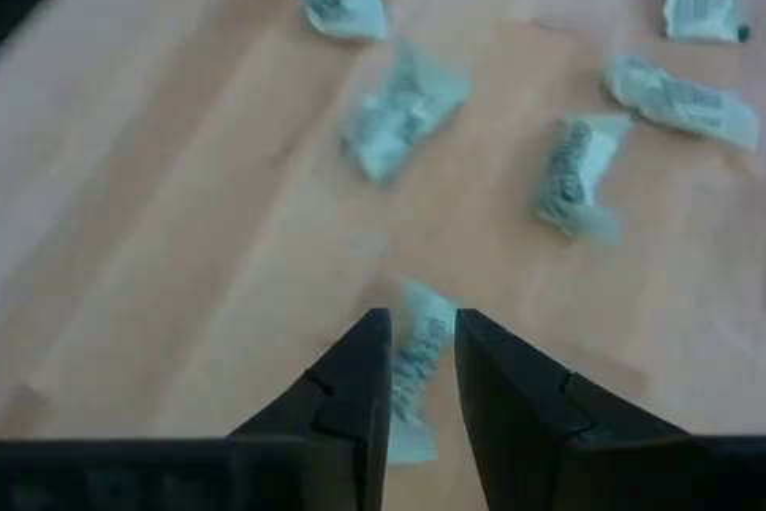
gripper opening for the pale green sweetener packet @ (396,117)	1.0in
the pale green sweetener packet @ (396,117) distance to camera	7.4in
